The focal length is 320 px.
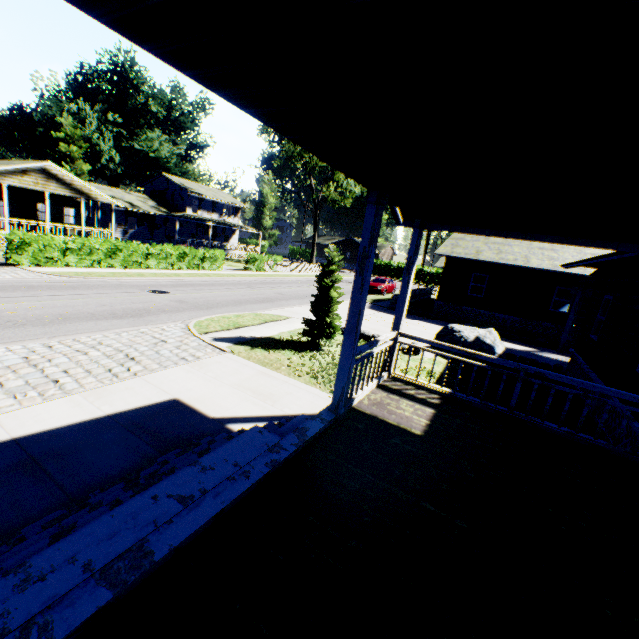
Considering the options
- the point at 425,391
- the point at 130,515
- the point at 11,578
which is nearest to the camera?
the point at 11,578

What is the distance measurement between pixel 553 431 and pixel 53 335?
1236 cm

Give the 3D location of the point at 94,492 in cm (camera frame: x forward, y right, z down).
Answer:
(393, -277, 213)

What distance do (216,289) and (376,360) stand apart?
1620 centimetres

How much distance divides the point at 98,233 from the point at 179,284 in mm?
16806

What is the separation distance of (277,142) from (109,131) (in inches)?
1332

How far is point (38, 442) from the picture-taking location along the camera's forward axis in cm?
501

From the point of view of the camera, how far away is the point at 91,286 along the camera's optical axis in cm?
1578

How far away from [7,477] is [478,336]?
14424 millimetres

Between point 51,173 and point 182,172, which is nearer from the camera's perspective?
point 51,173

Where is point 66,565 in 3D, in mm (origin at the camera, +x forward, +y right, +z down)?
(2346, -1858, 1807)

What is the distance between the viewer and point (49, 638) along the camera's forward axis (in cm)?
195

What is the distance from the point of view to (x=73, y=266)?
64.4ft

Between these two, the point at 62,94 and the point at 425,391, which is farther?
the point at 62,94

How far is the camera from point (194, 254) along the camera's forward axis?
26609 mm

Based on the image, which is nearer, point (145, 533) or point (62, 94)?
point (145, 533)

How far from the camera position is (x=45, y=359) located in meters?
7.50

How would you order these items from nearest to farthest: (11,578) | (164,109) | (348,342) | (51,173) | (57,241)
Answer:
(11,578) < (348,342) < (57,241) < (51,173) < (164,109)

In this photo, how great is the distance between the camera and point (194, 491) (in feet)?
10.4

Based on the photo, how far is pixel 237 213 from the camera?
52281 millimetres

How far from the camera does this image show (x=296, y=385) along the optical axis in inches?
332

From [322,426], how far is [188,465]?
1916mm

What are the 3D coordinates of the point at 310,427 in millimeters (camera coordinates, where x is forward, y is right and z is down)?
(4633, -138, 1571)
